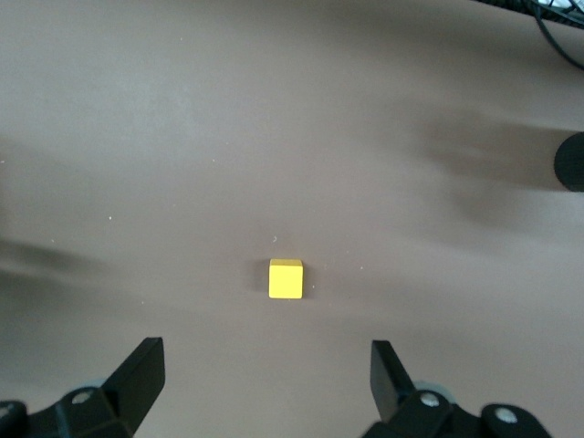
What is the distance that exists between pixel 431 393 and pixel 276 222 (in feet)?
1.541

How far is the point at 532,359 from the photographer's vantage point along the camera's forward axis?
592 mm

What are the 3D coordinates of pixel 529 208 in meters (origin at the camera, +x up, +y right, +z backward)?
(0.019, 0.380, -0.566)

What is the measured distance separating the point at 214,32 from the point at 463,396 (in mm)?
722

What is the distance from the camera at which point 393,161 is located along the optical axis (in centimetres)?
55.8

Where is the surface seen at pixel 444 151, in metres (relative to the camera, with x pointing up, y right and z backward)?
(0.110, 0.238, -0.556)

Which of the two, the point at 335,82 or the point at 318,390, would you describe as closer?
the point at 335,82

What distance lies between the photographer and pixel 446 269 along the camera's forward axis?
57.6cm

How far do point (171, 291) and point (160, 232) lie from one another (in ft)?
0.327

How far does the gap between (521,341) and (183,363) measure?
0.570m

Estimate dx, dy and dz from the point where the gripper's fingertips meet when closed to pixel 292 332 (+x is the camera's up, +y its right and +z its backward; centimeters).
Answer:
(-12.7, 0.8, -42.4)

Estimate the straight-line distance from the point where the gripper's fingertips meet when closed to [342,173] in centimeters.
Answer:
42.8

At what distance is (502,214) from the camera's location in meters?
0.567

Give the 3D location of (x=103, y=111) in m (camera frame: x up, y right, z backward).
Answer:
(0.171, -0.300, -0.551)

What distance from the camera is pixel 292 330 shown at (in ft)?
1.927

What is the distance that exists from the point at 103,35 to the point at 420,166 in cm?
53.3

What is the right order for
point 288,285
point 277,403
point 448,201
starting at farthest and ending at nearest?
point 277,403, point 448,201, point 288,285

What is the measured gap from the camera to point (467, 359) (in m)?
0.592

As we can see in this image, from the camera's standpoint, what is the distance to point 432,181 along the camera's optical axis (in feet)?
1.841

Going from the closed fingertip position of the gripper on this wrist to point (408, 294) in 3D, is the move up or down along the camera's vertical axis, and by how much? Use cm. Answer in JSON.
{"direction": "down", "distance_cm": 6.2}

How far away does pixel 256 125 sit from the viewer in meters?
0.553

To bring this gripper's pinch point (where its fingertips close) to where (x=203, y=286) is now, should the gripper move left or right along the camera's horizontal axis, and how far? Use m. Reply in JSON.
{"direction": "left", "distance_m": 0.138}

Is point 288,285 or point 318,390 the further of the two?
point 318,390

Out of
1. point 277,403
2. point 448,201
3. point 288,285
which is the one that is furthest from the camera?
point 277,403

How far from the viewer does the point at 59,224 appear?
56.9 cm

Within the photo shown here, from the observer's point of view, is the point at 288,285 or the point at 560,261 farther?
the point at 560,261

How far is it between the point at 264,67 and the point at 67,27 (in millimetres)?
309
